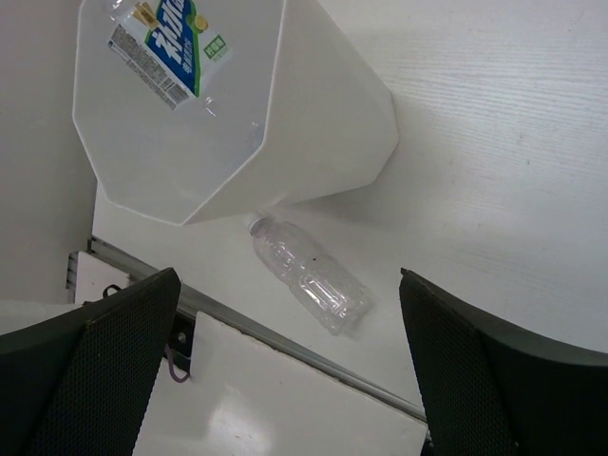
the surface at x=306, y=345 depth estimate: 0.543 metres
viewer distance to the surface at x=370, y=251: 0.482 metres
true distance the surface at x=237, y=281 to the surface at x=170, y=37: 0.402 metres
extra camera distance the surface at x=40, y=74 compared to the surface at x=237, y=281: 0.125 metres
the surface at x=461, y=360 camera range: 0.091 metres
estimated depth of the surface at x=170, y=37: 0.270 metres
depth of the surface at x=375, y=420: 0.486 metres
